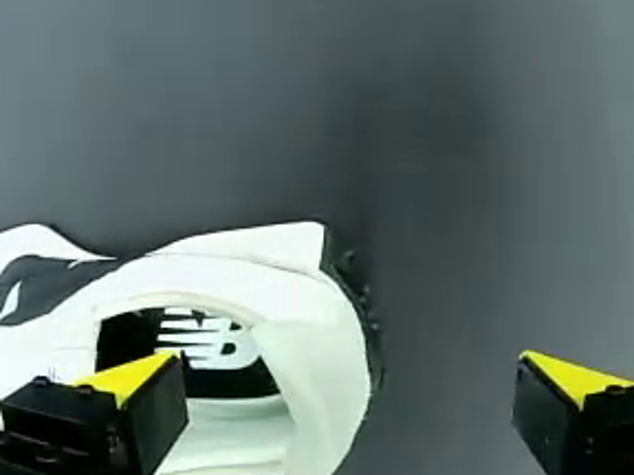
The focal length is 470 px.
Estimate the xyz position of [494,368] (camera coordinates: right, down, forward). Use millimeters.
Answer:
(95, 74, 234)

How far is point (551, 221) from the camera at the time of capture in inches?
8.77

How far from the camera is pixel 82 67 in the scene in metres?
0.218

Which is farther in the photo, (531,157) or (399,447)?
(399,447)

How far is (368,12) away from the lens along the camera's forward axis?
211 millimetres

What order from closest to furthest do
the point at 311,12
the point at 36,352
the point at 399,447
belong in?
the point at 36,352, the point at 311,12, the point at 399,447

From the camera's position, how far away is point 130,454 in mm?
78

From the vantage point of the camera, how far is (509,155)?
21.9 centimetres

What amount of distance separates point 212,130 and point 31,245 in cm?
11.6

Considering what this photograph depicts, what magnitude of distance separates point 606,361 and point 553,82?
16.7cm

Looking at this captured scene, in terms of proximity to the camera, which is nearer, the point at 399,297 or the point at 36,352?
the point at 36,352

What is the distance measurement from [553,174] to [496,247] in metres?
0.050

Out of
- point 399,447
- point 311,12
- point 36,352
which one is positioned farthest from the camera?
point 399,447

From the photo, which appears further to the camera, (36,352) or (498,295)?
(498,295)

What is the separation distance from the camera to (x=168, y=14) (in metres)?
0.214

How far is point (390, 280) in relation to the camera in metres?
0.229

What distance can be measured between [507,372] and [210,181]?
7.39 inches

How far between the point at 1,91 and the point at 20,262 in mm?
110

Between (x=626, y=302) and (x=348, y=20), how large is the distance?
223 millimetres

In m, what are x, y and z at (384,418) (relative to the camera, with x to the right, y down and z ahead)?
(0.035, 0.100, 0.239)

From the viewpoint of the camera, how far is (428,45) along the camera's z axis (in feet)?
0.697

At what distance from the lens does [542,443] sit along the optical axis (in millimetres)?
87

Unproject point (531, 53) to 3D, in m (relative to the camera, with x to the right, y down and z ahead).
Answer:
(0.112, -0.095, 0.211)
